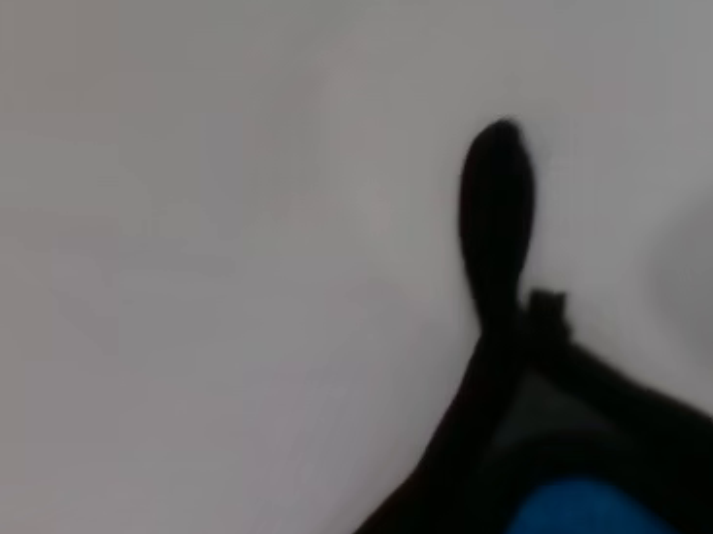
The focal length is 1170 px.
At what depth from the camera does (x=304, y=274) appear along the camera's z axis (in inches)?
10.64

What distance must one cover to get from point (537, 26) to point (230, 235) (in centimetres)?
9.0

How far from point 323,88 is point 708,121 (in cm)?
9.2

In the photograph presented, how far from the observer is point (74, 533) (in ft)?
0.864

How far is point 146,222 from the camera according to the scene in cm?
27.2

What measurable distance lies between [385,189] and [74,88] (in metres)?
0.077

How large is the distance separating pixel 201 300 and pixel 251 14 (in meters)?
0.072

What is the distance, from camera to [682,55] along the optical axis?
28.2cm

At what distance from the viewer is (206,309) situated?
0.883 ft

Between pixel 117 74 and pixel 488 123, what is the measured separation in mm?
89

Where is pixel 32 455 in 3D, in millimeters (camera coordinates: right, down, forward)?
(-72, 41, 265)

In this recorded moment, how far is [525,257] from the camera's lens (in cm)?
27.0

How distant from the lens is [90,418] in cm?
26.6

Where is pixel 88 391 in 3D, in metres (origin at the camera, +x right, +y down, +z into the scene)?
(-0.060, 0.028, 0.267)

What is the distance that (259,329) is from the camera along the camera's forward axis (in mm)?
268

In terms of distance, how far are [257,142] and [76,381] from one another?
6.8 centimetres

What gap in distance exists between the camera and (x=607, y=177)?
0.274 m

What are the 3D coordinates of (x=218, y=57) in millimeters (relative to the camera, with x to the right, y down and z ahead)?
(-33, -51, 283)
